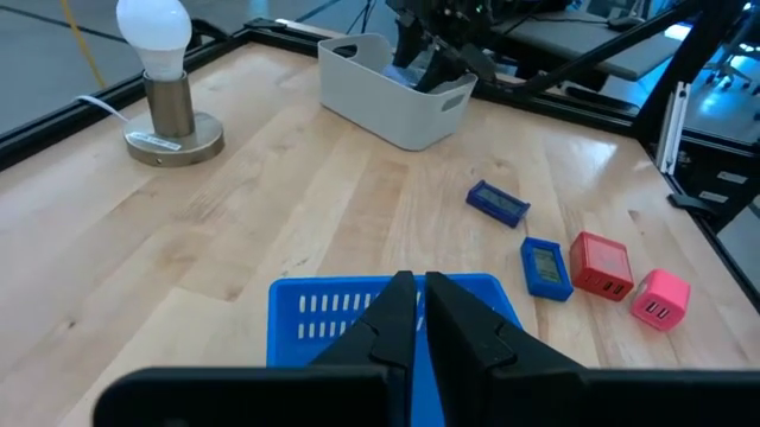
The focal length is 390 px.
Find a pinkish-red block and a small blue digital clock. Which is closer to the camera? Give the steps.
Pinkish-red block: at (660, 301), depth: about 32.4 cm
Small blue digital clock: at (489, 199), depth: about 42.3 cm
Comparison: 32.4 < 42.3
Answer: pinkish-red block
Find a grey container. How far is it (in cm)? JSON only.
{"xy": [412, 118], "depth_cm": 47.3}
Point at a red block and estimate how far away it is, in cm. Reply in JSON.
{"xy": [600, 267], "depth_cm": 34.5}
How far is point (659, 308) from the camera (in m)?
0.33
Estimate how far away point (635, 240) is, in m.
0.44
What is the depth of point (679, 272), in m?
0.41
